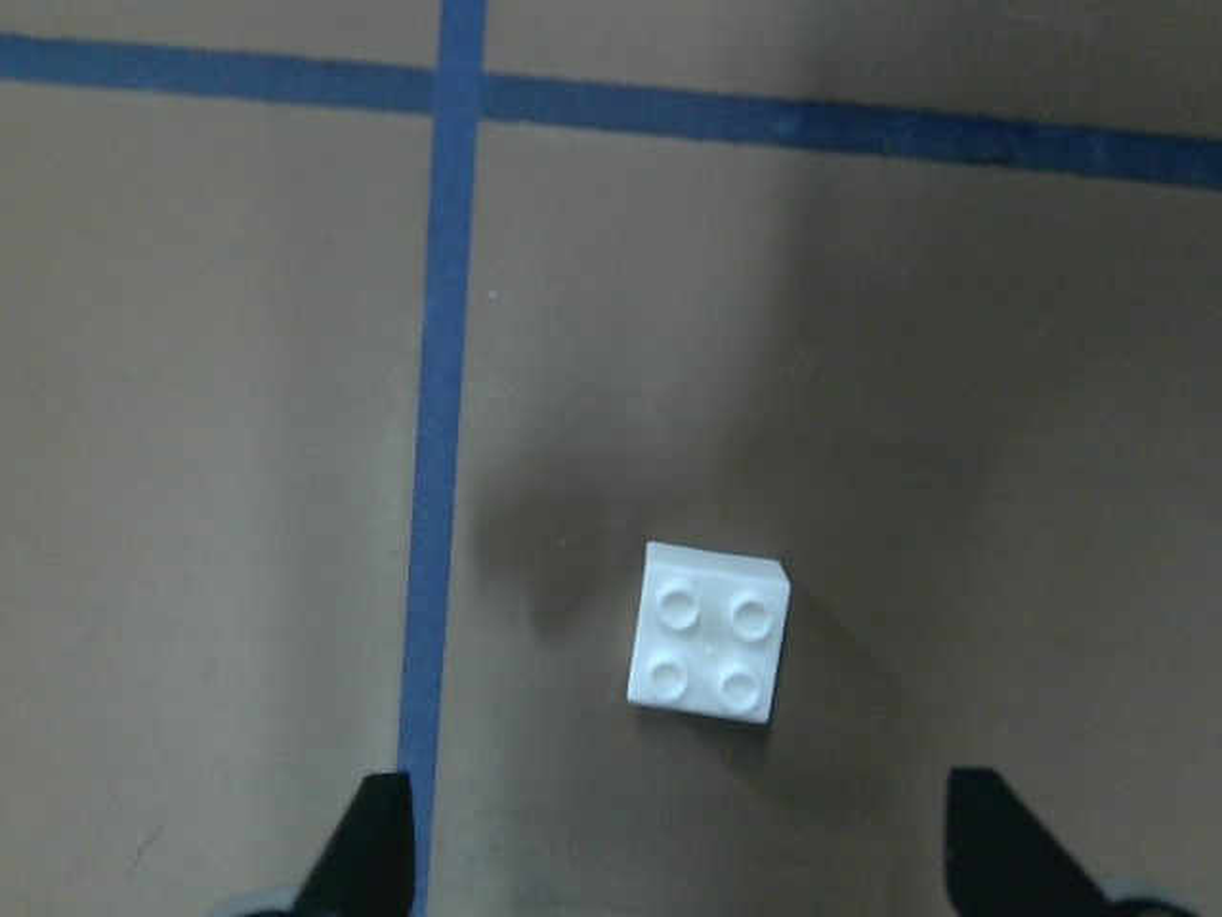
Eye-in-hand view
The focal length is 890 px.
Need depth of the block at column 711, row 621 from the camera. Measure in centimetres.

19.2 cm

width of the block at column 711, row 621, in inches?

1.2 in

